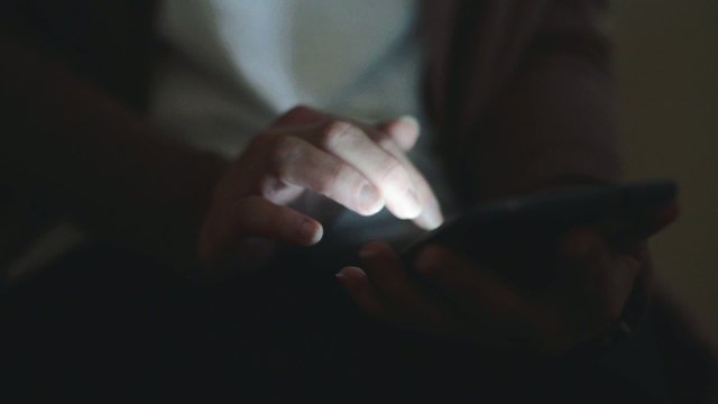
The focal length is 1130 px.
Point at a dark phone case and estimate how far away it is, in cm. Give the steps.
Position in the image: (545, 223)
Edges: (404, 259), (673, 199)
Span in pixels = √((673 - 404)² + (259 - 199)²) = 276 px
True span ≈ 13.5 cm
Distance = focal length · true span / span in pixels = 1130 · 13.5 / 276 = 55.3 cm
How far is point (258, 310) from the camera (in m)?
0.658
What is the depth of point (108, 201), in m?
0.696
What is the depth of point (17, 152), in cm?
70.4
